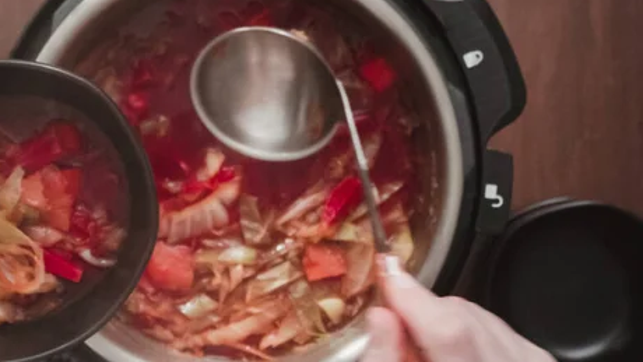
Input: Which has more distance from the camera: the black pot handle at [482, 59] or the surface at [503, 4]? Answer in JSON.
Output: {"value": "surface at [503, 4]"}
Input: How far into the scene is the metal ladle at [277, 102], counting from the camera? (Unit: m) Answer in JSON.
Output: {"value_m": 0.691}
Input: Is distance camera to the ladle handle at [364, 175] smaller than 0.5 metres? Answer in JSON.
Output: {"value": false}
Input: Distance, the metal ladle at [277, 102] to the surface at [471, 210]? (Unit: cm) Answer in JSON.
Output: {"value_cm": 12.4}
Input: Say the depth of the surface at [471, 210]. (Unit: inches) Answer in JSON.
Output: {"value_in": 25.5}
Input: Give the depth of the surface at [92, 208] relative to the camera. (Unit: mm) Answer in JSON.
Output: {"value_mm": 637}
